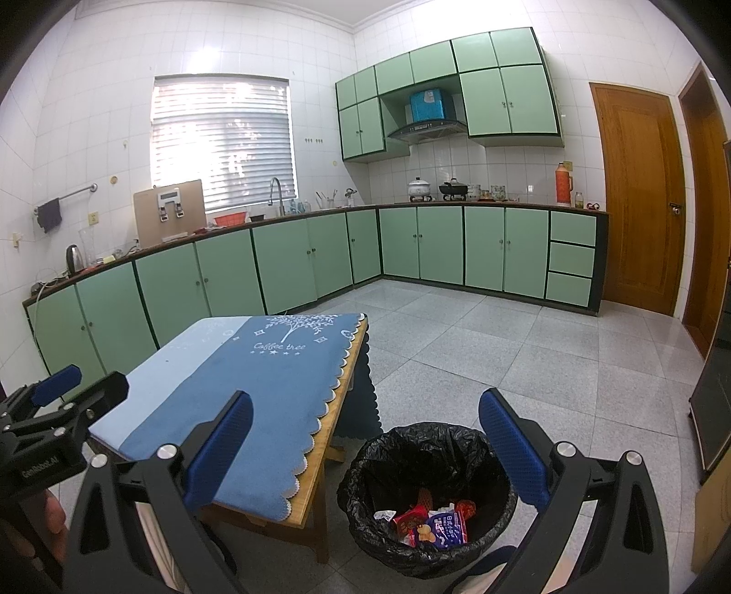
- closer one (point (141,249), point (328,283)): point (141,249)
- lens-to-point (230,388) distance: 1.5ft
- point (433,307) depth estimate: 7.0ft
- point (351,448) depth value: 3.0ft
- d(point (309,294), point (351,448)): 5.3ft
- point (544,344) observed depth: 4.7ft
